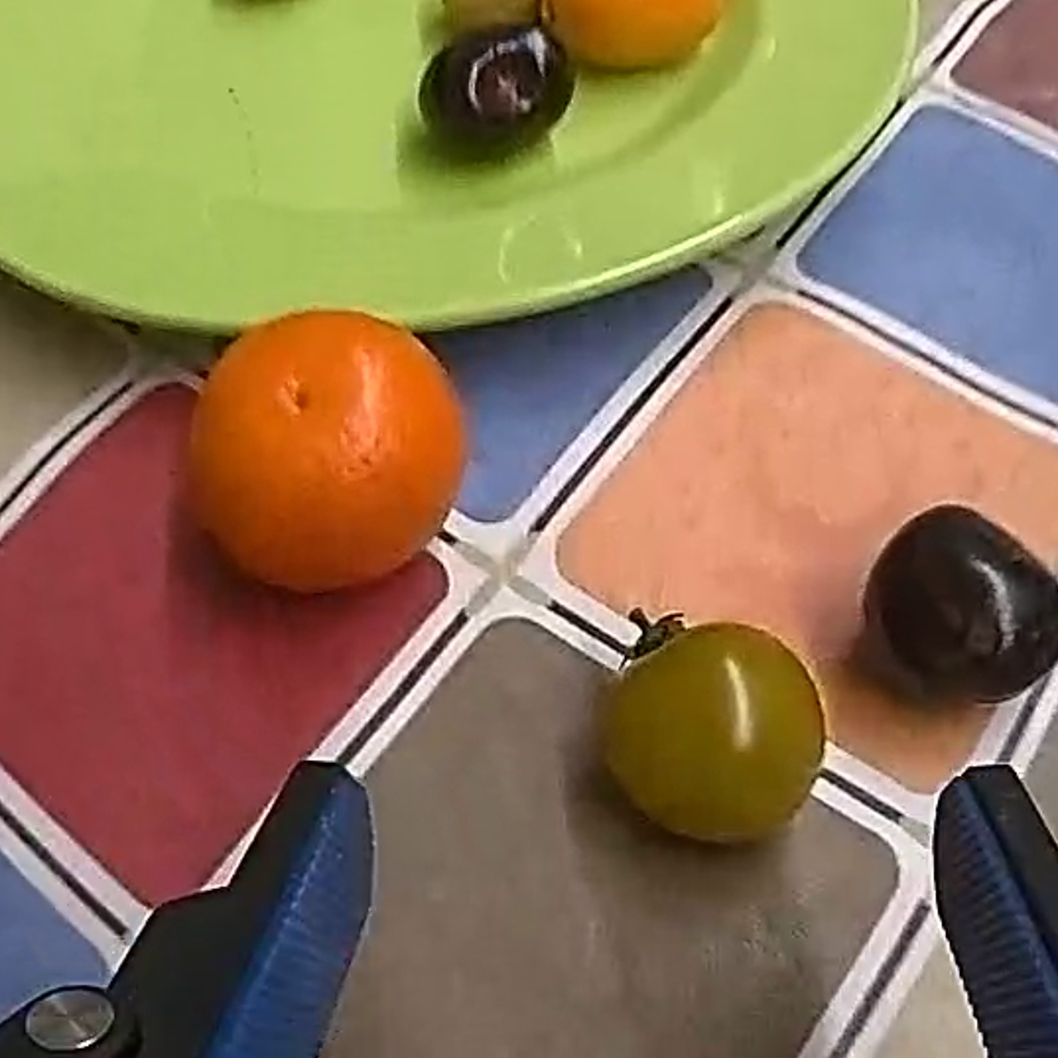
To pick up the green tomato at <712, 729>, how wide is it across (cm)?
2.9 cm
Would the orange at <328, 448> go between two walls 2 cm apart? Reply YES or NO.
NO
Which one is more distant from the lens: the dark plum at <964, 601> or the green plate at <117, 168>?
the green plate
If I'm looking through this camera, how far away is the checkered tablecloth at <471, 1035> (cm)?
14.2 cm
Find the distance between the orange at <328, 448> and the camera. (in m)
0.156 m
